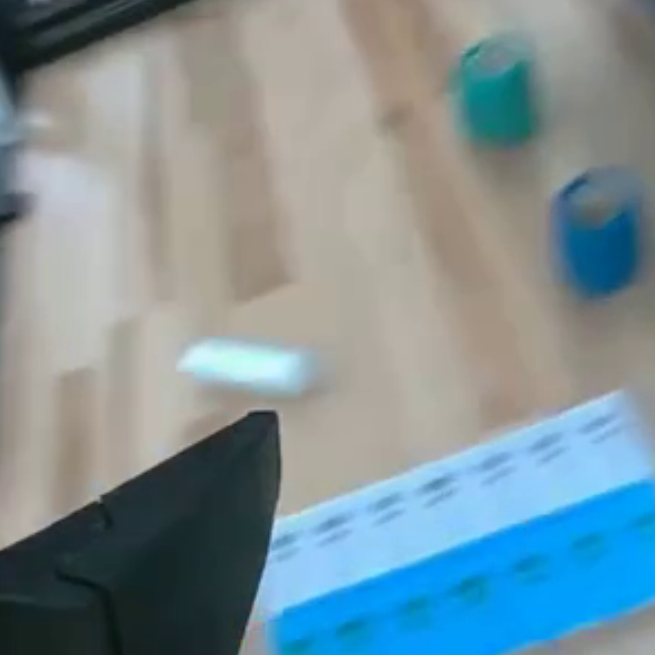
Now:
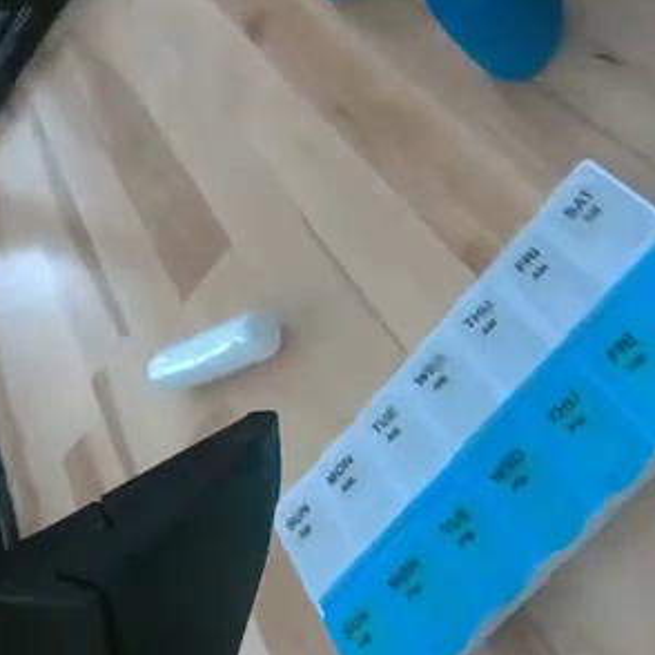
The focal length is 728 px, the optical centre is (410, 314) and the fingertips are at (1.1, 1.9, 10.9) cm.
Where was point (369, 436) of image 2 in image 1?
[363, 510]
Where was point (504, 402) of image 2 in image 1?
[482, 536]
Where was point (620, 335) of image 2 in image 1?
[591, 532]
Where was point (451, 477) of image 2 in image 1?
[416, 573]
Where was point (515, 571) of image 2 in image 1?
out of view
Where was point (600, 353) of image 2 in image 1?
[570, 537]
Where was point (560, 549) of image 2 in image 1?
out of view
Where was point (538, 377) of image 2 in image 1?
[517, 531]
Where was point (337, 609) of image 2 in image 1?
[285, 627]
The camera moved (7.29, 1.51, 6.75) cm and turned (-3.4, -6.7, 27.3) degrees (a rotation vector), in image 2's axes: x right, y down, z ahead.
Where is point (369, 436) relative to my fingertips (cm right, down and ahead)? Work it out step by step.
Same point in image 1: (363, 510)
Lens distortion: small
With the camera's turn undone = (363, 510) rotated by (3.4, 6.7, -27.3) degrees = (530, 447)
Disparity in x = 530 - 369 = 161 px
Pixels from centre = 530 - 410 = 120 px
Depth = (focal length * move right - pixels from centre * move ahead) / disparity = (728 * 7.29 - 120 * 6.75) / 161 = (5307.12 - 810) / 161 = 4497.12 / 161 = 27.9 cm
Right of the camera = (x - centre x) * depth / focal length = (369 - 410) * 27.9 / 728 = -1.6 cm
Down from the camera = (y - centre y) * depth / focal length = (436 - 314) * 27.9 / 728 = 4.7 cm
Offset = (right, down, depth) - fingertips = (-1.6, 4.7, 27.9) - (1.1, 1.9, 10.9) = (-2.7, 2.8, 17.0) cm
Between the fingers? no
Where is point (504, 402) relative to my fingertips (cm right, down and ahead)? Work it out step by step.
Same point in image 1: (482, 536)
Lens distortion: small
With the camera's turn undone = (482, 536) rotated by (3.4, 6.7, -27.3) degrees = (650, 418)
Disparity in x = 650 - 504 = 146 px
Pixels from centre = 650 - 410 = 240 px
Depth = (focal length * move right - pixels from centre * move ahead) / disparity = (728 * 7.29 - 240 * 6.75) / 146 = (5307.12 - 1620) / 146 = 3687.12 / 146 = 25.3 cm
Right of the camera = (x - centre x) * depth / focal length = (504 - 410) * 25.3 / 728 = 3.3 cm
Down from the camera = (y - centre y) * depth / focal length = (402 - 314) * 25.3 / 728 = 3.1 cm
Offset = (right, down, depth) - fingertips = (3.3, 3.1, 25.3) - (1.1, 1.9, 10.9) = (2.2, 1.2, 14.4) cm
Between the fingers? no
